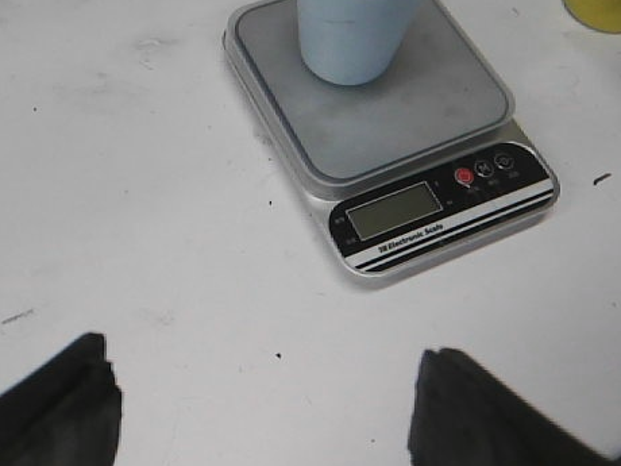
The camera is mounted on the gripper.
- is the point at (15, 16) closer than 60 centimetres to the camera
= yes
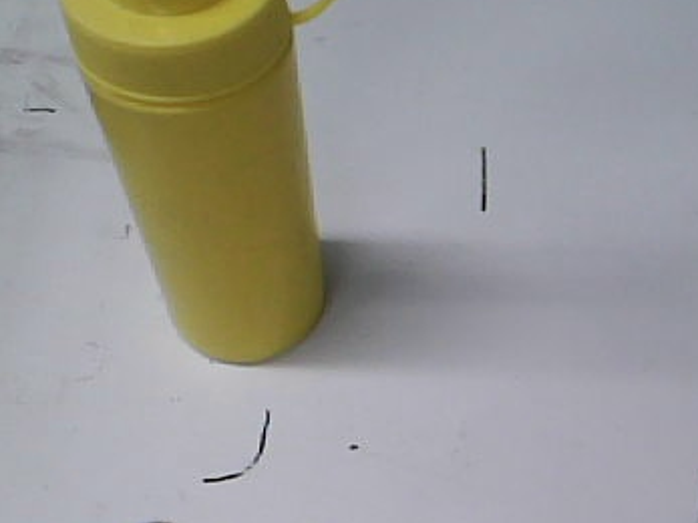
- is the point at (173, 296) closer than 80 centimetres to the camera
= yes
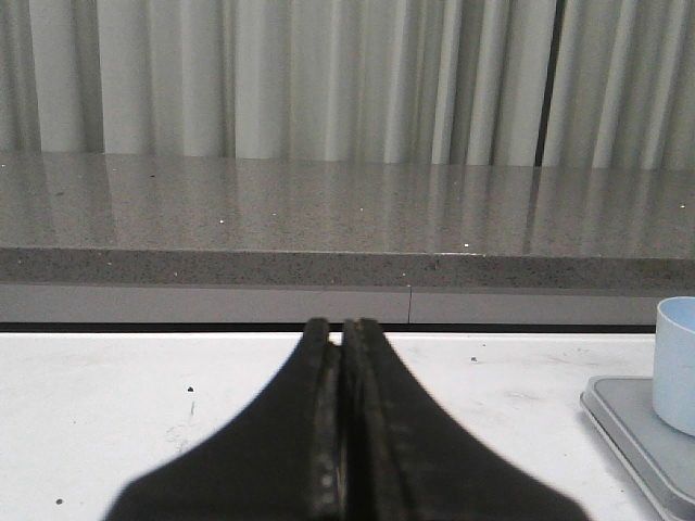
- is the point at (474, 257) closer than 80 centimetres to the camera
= yes
